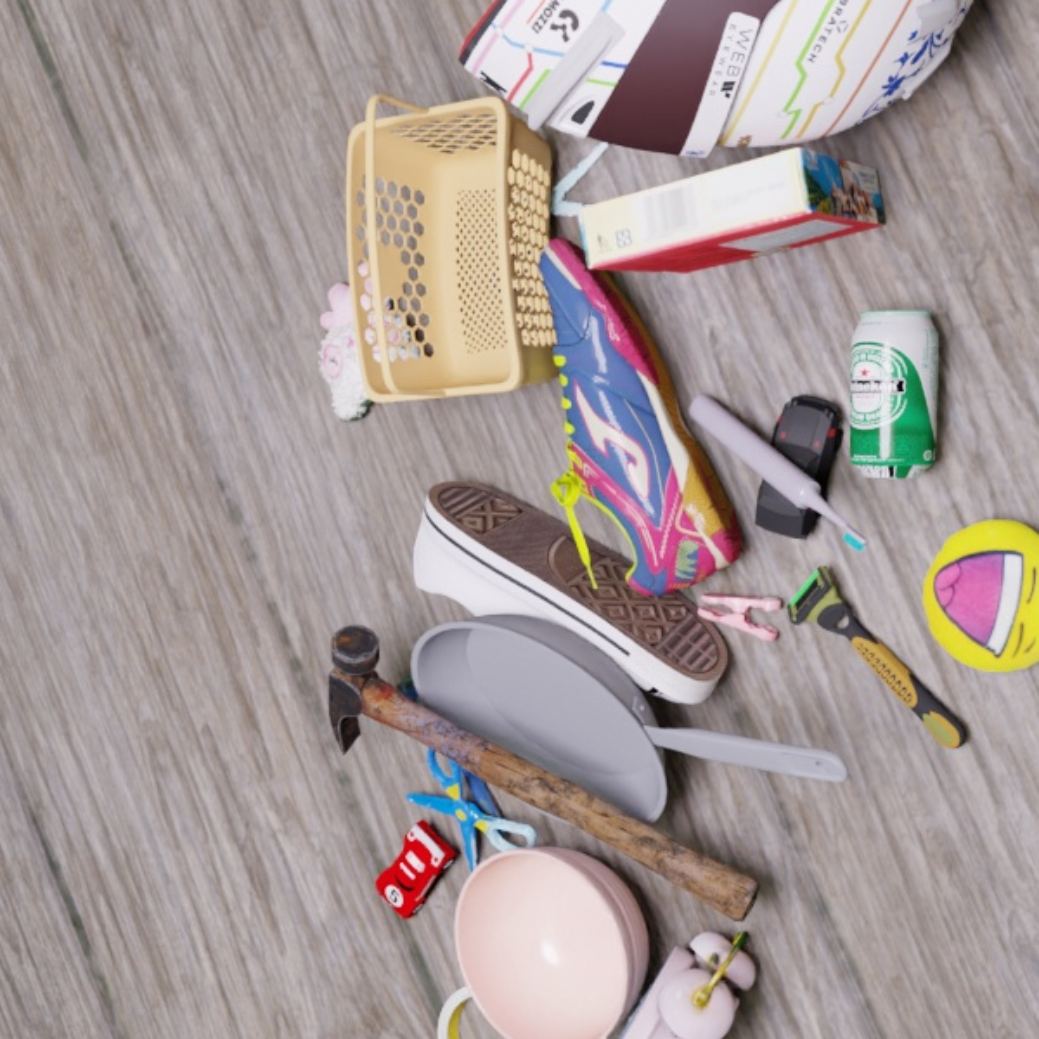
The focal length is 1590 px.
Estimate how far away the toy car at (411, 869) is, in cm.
120.8
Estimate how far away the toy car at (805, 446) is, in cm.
102.5
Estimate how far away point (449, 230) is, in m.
0.974
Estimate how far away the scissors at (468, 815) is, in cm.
116.7
